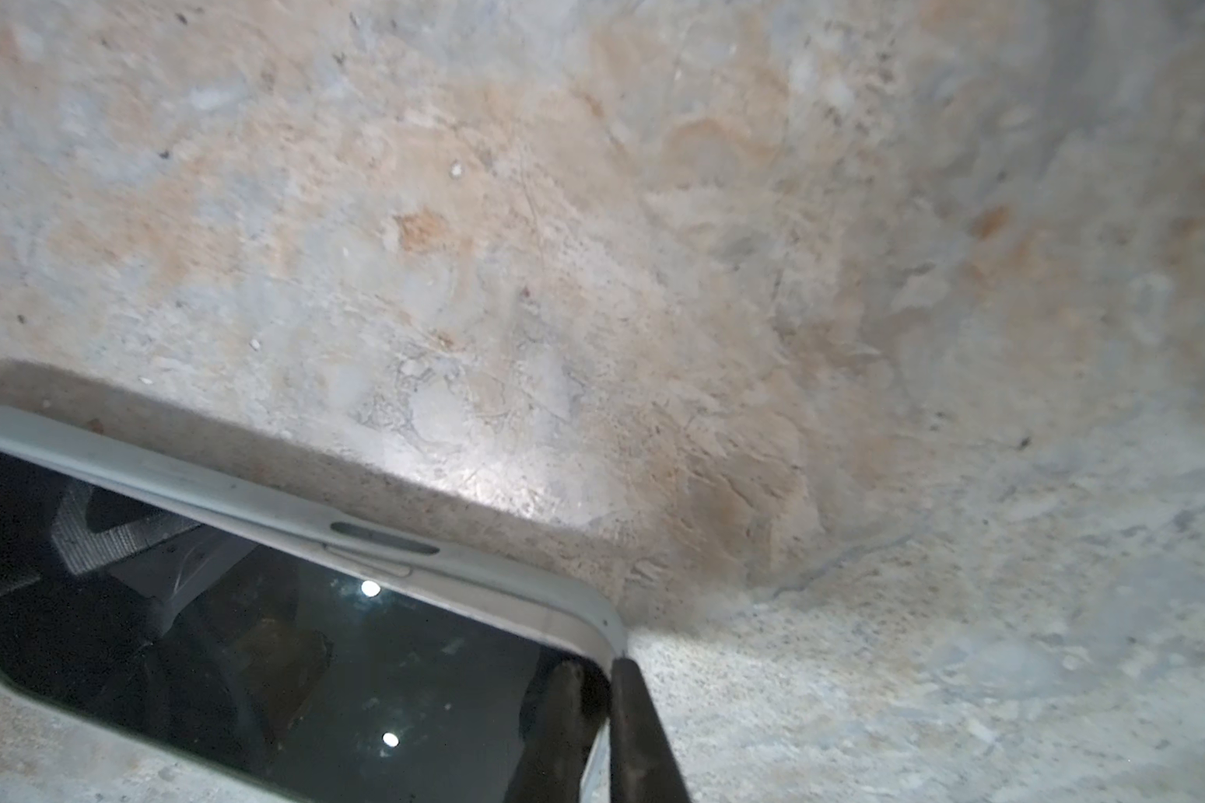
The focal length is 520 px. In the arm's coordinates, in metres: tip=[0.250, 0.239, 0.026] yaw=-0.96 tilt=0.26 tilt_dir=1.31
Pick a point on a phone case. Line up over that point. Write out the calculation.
Phone case: pixel (188, 480)
Spot straight below the gripper: (592, 626)
Offset right in the image ≈ -0.079 m
Offset up in the image ≈ 0.032 m
Image right, in the arm's axes = (cos(yaw), sin(yaw)) = (cos(-0.96), sin(-0.96)) = (0.574, -0.819)
Image up, in the arm's axes = (-sin(yaw), cos(yaw)) = (0.819, 0.574)
Move = offset right × image right + offset up × image up = -0.079 × (0.574, -0.819) + 0.032 × (0.819, 0.574) = (-0.019, 0.083) m
New position = tip + move = (0.250, 0.239) + (-0.019, 0.083) = (0.231, 0.322) m
Length of the move = √((-0.019)² + 0.083²) = 0.085 m
Lined up already (within 0.02 m)? 0.085 ≥ 0.02, so no
